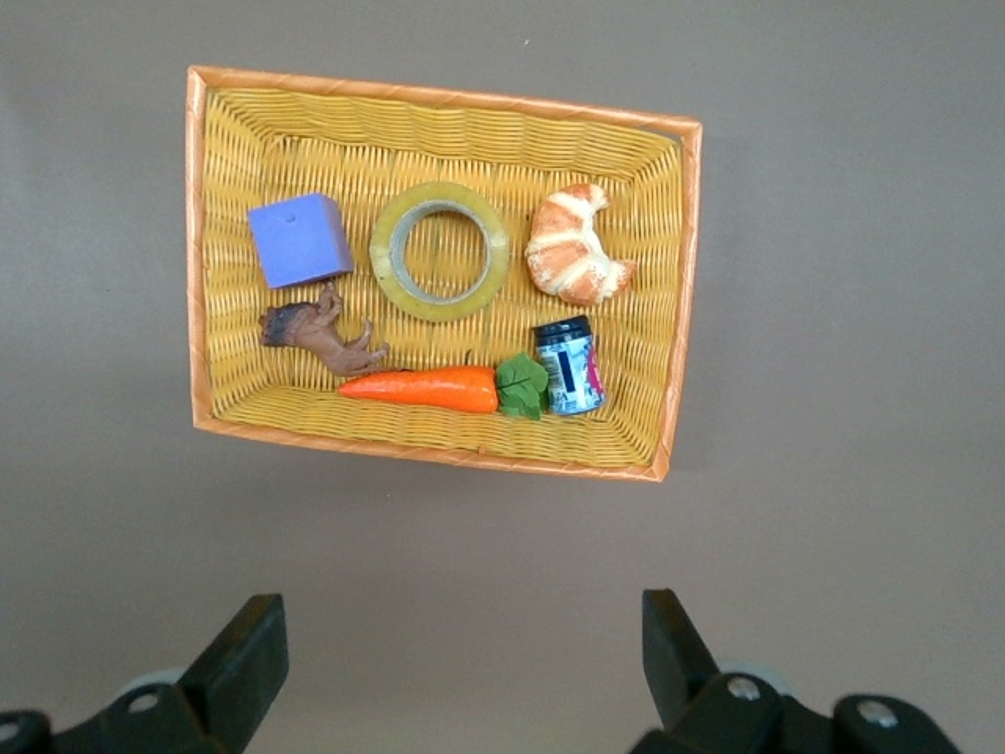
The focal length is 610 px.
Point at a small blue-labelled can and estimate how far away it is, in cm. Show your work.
Location: (567, 354)
Edge pixels: (559, 322), (580, 412)
Apparent size = √((580 − 559)² + (412 − 322)²) = 92 px
Physical size ≈ 7.7 cm
Distance from the camera = focal length × physical size ÷ apparent size = 610 × 7.7 ÷ 92 = 51.1 cm
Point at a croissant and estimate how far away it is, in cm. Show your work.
Location: (570, 266)
Edge pixels: (551, 195), (597, 302)
Apparent size = √((597 − 551)² + (302 − 195)²) = 116 px
Physical size ≈ 9.3 cm
Distance from the camera = focal length × physical size ÷ apparent size = 610 × 9.3 ÷ 116 = 48.9 cm
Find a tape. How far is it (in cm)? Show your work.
Location: (424, 200)
Edge pixels: (440, 183), (440, 321)
Apparent size = 321 − 183 = 138 px
Physical size ≈ 11.2 cm
Distance from the camera = focal length × physical size ÷ apparent size = 610 × 11.2 ÷ 138 = 49.5 cm
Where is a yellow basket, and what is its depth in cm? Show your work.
Location: (270, 137)
Edge pixels: (189, 252), (690, 300)
Apparent size = √((690 − 189)² + (300 − 252)²) = 503 px
Physical size ≈ 38.6 cm
Distance from the camera = focal length × physical size ÷ apparent size = 610 × 38.6 ÷ 503 = 46.8 cm
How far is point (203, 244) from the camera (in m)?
0.465
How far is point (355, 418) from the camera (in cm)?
51.3
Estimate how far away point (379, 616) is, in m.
0.567
